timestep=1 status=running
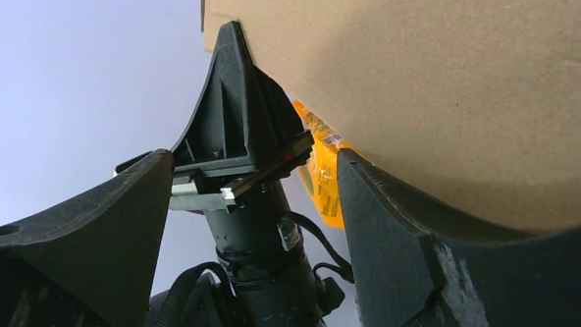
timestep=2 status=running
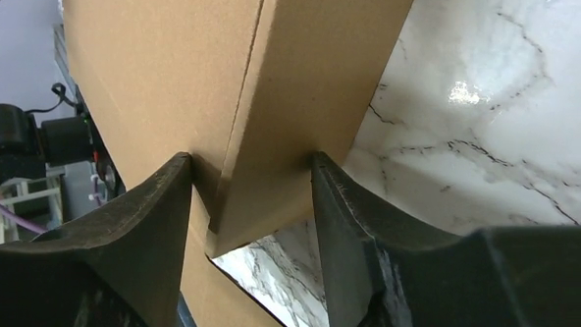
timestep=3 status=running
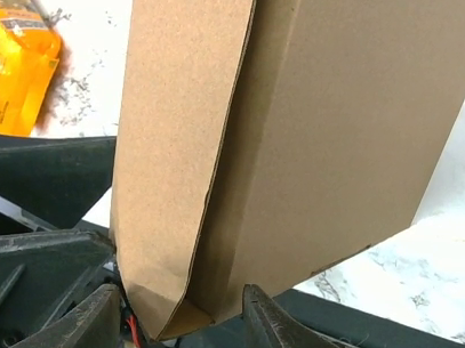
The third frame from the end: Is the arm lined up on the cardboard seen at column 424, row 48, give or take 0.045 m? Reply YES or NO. NO
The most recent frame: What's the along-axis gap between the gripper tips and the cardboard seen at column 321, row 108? 0.036 m
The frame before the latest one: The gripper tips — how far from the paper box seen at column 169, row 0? 0.068 m
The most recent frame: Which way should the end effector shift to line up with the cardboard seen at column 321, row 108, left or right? Right
